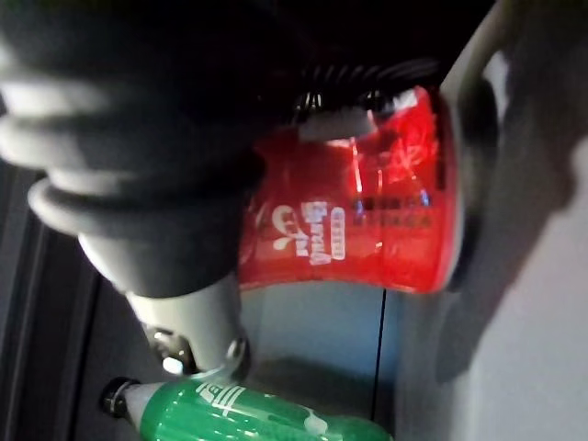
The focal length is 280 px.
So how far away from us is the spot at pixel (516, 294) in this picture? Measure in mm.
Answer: About 66 mm.
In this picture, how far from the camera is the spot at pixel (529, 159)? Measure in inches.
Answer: I'd estimate 2.6 in.
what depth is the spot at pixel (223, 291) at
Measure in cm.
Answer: Around 7.3 cm.
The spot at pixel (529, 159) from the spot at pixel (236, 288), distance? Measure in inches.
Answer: Approximately 3.2 in.
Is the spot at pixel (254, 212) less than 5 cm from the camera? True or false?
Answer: False
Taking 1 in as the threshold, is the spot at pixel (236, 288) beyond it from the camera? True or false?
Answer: True
